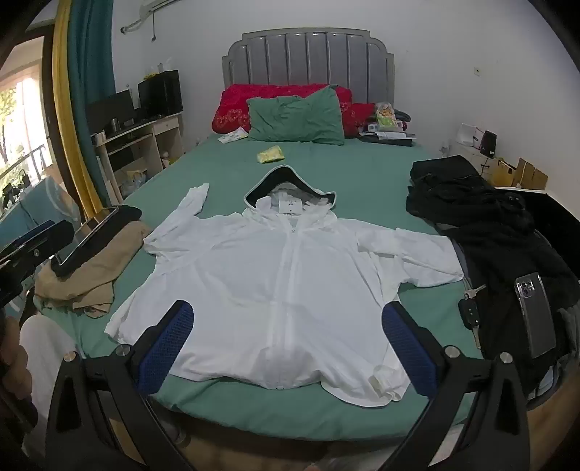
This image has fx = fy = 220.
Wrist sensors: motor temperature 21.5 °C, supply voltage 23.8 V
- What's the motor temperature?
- The motor temperature is 21.5 °C.
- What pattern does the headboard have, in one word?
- Stripes
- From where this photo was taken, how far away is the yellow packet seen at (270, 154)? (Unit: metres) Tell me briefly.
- About 0.933 meters from the camera.
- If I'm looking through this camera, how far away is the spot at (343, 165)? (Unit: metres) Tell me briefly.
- The spot at (343, 165) sits about 0.870 meters away.
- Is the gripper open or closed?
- Wide open
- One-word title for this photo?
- Bedroom
